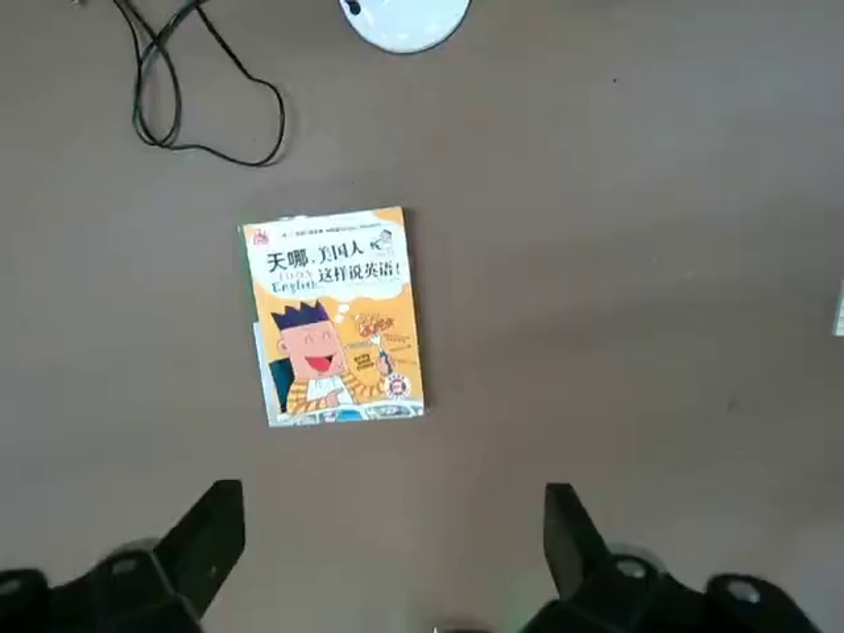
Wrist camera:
Does the orange-yellow book located at column 339, row 317 lie closer than 300 millimetres to the tips of the claw? Answer yes or no. no
